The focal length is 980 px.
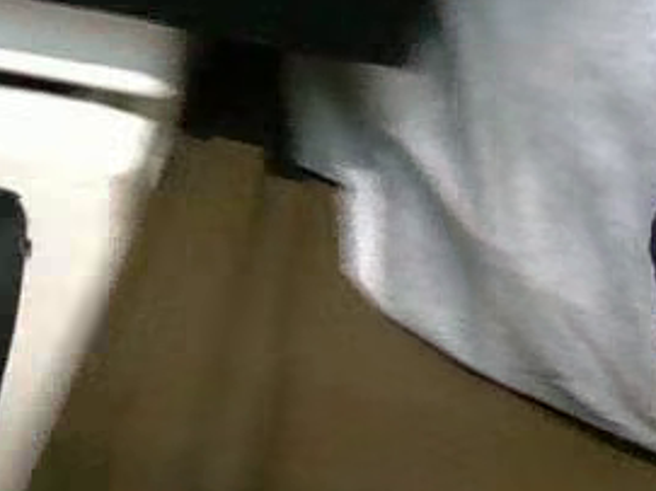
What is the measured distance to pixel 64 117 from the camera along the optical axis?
260mm

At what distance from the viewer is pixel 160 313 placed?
0.275m

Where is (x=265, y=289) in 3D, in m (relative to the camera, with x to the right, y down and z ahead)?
(-0.018, 0.012, 0.279)

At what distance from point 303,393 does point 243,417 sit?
1.7 centimetres

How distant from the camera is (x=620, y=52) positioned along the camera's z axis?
0.789ft

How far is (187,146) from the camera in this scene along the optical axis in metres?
0.307

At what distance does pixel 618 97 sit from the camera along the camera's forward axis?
0.242 m

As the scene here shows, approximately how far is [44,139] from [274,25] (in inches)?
2.75

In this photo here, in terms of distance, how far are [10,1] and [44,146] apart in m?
0.039

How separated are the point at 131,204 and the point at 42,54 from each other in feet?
0.156

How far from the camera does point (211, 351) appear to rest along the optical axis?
0.264 m

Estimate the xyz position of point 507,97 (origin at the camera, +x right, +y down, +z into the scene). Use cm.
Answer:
(4.7, -3.9, 26.2)

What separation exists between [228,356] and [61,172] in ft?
0.216

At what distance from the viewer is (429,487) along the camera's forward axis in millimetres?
246

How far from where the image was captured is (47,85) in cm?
26.5

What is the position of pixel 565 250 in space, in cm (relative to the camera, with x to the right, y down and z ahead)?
(6.1, 0.1, 25.9)

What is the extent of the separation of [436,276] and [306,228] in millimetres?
41

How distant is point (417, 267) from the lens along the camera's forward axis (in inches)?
11.39
